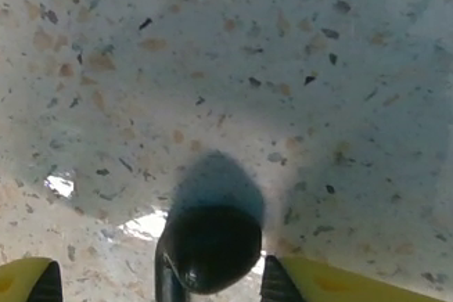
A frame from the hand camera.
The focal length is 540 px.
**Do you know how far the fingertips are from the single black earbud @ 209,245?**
The single black earbud @ 209,245 sits 1.1 cm from the gripper's fingertips.

